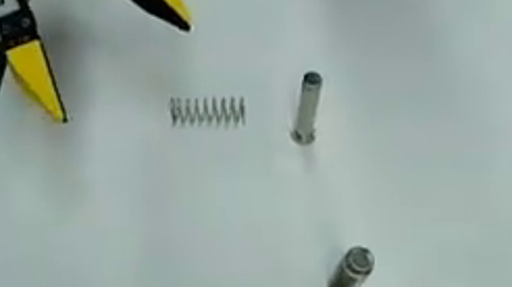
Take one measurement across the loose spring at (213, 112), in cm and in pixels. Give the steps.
Physical size ~ 5.3 cm
Edge pixels: (169, 112), (244, 112)
Size in the image = 244 - 169 = 75 px
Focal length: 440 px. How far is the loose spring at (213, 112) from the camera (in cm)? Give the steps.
Distance from the camera = focal length * physical size / size in the image = 440 * 5.3 / 75 = 31.1 cm
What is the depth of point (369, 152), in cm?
30.0
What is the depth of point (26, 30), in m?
0.194
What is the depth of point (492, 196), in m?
0.293
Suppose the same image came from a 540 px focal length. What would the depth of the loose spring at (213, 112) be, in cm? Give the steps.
Distance from the camera = focal length * physical size / size in the image = 540 * 5.3 / 75 = 38.2 cm
